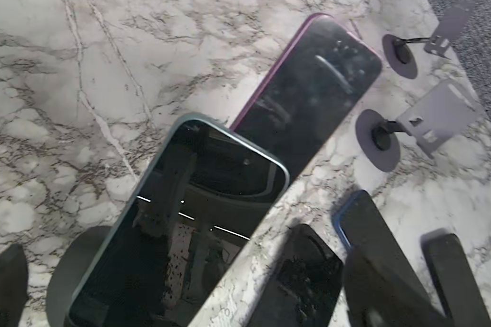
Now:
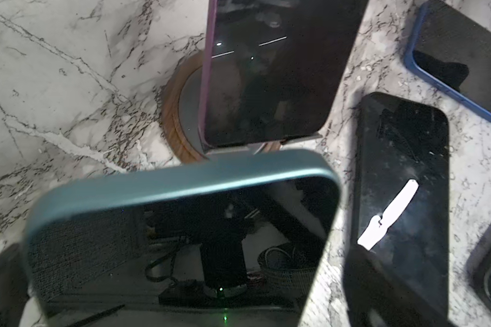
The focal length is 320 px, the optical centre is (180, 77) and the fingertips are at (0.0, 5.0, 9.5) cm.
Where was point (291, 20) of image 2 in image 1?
[284, 129]
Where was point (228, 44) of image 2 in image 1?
[248, 129]
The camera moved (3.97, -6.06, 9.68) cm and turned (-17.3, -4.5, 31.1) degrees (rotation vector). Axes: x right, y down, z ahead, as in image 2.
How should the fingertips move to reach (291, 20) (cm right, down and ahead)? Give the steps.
Same point in image 1: (284, 129)
Lens distortion: small, but non-square pixels can throw off triangulation
Estimated depth ≈ 13.1 cm
Right of the camera = (x − centre x) × depth / focal length = (291 − 180) × 13.1 / 320 = 4.5 cm
Down from the camera = (y − centre y) × depth / focal length = (20 − 77) × 13.1 / 320 = -2.3 cm
From the fingertips = (right, down, depth) − fingertips = (4.5, -2.3, 13.1) − (0.0, 5.0, 9.5) = (4.5, -7.3, 3.6) cm
Is that point where the fingertips would close? no
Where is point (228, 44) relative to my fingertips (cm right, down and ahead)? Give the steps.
Same point in image 1: (248, 129)
Lens distortion: small, but non-square pixels can throw off triangulation
Estimated depth ≈ 13.1 cm
Right of the camera = (x − centre x) × depth / focal length = (228 − 180) × 13.1 / 320 = 2.0 cm
Down from the camera = (y − centre y) × depth / focal length = (44 − 77) × 13.1 / 320 = -1.4 cm
From the fingertips = (right, down, depth) − fingertips = (2.0, -1.4, 13.1) − (0.0, 5.0, 9.5) = (2.0, -6.4, 3.6) cm
Is that point where the fingertips would close? no
